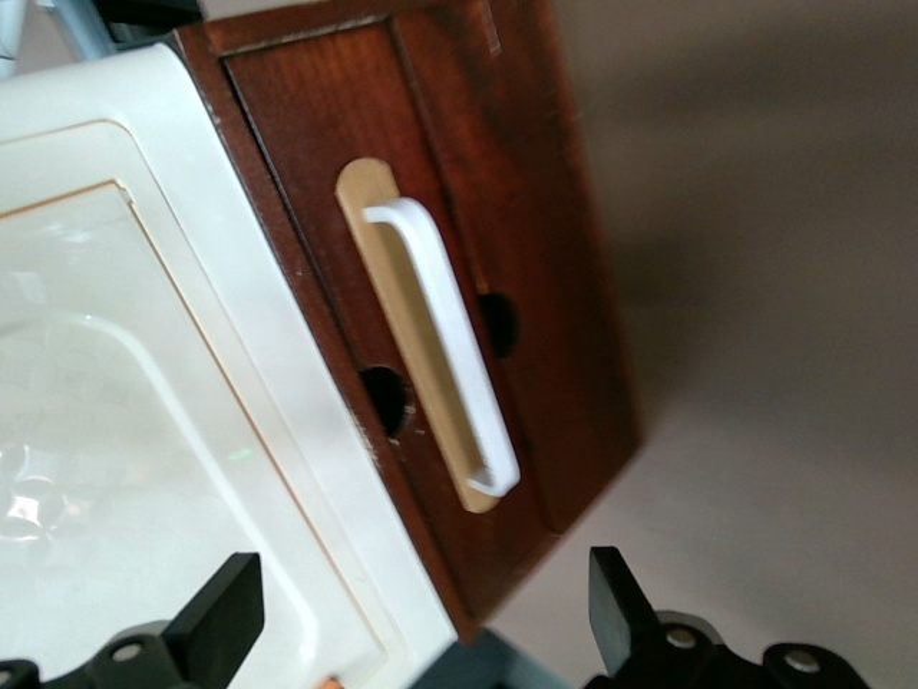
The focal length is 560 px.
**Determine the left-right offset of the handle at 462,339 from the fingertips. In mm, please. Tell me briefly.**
Estimate: 12mm to the right.

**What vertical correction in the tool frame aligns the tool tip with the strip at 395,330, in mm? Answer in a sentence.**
That's 44mm up, gripper frame.

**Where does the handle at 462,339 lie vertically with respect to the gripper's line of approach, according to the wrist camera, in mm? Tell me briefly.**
Estimate: 41mm up.

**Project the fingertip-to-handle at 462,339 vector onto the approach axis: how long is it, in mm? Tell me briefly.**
110mm more.

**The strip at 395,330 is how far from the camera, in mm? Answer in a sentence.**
It's about 276mm away.

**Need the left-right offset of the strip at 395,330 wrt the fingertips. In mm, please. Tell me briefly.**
Should be 21mm to the left.

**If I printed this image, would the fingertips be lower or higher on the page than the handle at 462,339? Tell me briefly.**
The fingertips are lower in the image.

